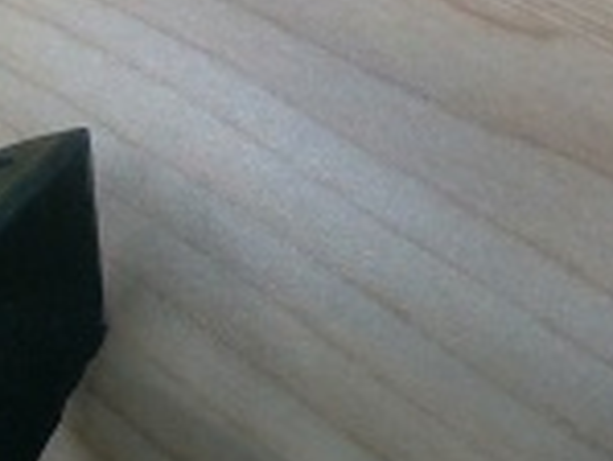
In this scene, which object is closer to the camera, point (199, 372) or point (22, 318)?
point (22, 318)

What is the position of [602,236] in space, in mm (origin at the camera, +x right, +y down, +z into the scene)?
(35, 1, 105)

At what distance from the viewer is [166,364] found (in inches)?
4.04

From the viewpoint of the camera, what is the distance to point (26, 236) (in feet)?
0.25

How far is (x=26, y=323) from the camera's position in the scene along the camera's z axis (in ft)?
0.25

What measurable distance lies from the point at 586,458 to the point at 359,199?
0.127 ft

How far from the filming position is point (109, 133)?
0.375 ft

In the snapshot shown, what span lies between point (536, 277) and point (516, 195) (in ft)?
0.04

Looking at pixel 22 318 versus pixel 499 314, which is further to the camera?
pixel 499 314

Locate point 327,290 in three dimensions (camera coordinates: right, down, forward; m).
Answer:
(0.003, 0.007, 0.105)

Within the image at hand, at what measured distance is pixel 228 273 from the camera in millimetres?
106

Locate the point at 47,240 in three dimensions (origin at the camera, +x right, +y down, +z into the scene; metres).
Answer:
(-0.023, 0.001, 0.081)

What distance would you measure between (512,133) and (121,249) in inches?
1.97

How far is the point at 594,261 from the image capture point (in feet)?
0.34

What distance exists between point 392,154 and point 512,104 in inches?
0.67

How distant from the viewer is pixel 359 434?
9.8 centimetres

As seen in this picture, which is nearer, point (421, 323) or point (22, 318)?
point (22, 318)

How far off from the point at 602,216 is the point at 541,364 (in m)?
0.02

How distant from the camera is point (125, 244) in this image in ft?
0.36

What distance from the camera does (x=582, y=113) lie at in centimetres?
11.1
